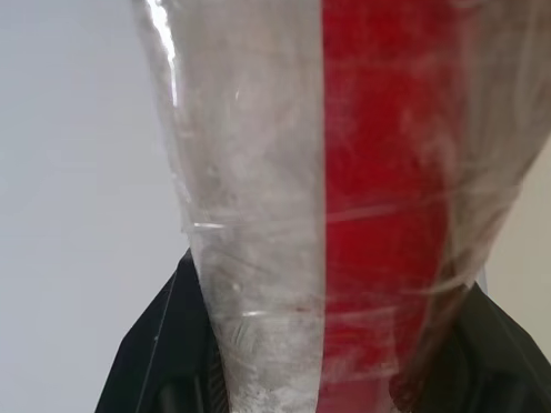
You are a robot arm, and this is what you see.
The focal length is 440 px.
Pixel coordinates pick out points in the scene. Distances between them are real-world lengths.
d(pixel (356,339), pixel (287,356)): 1.0 centimetres
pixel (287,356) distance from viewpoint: 6.4 centimetres
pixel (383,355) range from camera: 6.4 centimetres
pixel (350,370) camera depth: 6.4 centimetres
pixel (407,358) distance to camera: 6.5 centimetres
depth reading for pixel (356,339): 6.2 centimetres
